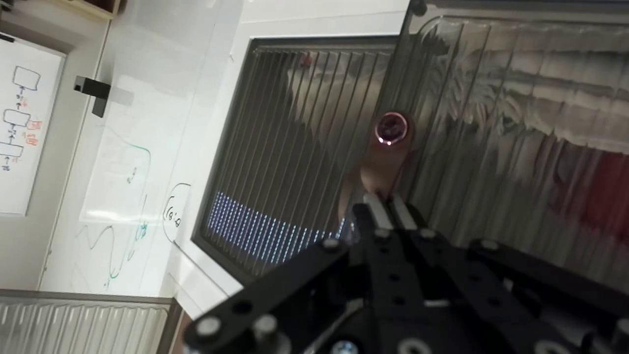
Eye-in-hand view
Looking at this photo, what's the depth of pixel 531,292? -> About 11 centimeters.
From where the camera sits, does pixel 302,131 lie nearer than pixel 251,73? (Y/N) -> Y.
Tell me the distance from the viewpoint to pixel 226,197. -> About 33 centimeters.
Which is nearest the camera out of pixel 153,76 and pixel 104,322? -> Pixel 104,322.
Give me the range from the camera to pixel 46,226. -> About 231 centimeters.
